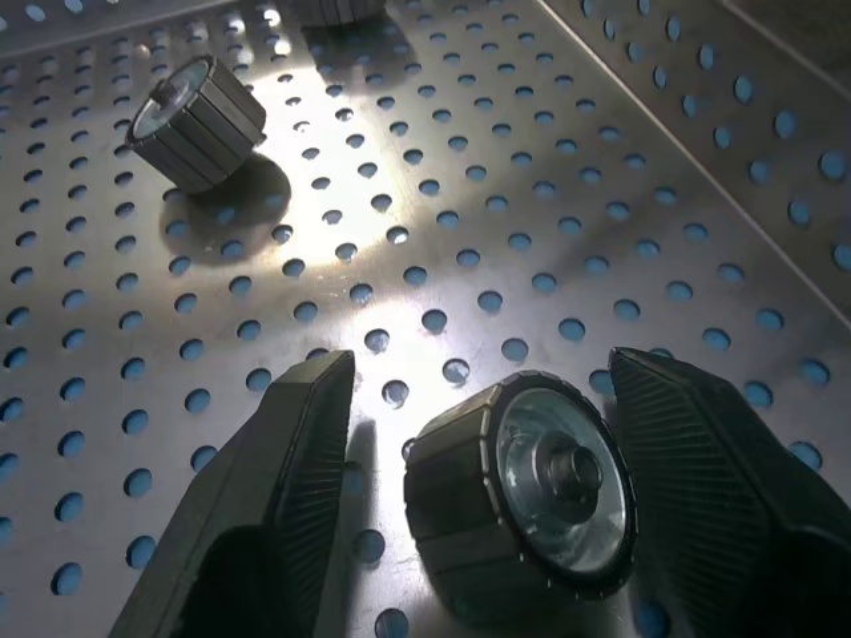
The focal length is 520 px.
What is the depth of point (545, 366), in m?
0.117
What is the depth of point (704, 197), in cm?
14.0
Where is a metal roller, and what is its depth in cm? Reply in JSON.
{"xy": [196, 129], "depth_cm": 14.0}
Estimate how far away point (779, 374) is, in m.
0.112
